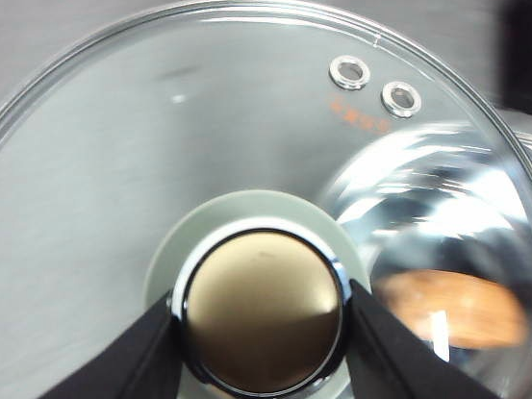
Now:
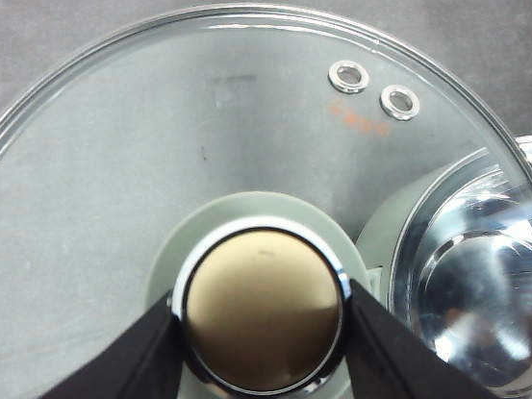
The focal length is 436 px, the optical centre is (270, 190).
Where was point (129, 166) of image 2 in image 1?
[53, 197]
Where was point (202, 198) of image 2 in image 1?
[131, 220]
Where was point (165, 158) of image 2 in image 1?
[90, 184]
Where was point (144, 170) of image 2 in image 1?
[69, 199]
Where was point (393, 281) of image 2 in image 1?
hidden
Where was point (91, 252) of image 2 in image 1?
[22, 289]
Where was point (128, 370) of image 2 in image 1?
on the gripper
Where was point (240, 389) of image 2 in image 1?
moved
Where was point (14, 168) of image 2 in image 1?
out of view
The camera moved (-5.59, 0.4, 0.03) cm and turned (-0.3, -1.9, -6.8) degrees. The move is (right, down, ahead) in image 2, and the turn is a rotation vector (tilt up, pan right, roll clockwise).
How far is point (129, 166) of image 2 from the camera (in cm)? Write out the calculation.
In image 1: (53, 197)
Lens distortion: small
Without the rotation = (53, 197) rotated by (0.3, 1.9, 6.8) degrees = (72, 170)
Parallax in x = 72 - 129 = -57 px
Pixels from centre = 72 - 270 = -198 px
Depth = (focal length * move right - pixels from centre * move ahead) / parallax = (436 * (-5.59) - (-198) * 0.03) / (-57) = (-2437.24 - (-5.94)) / (-57) = -2431.3 / (-57) = 42.7 cm
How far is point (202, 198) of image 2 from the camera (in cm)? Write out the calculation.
In image 1: (131, 220)
Lens distortion: small
Without the rotation = (131, 220) rotated by (0.3, 1.9, 6.8) degrees = (144, 202)
Parallax in x = 144 - 202 = -58 px
Pixels from centre = 144 - 270 = -126 px
Depth = (focal length * move right - pixels from centre * move ahead) / parallax = (436 * (-5.59) - (-126) * 0.03) / (-58) = (-2437.24 - (-3.78)) / (-58) = -2433.46 / (-58) = 42.0 cm
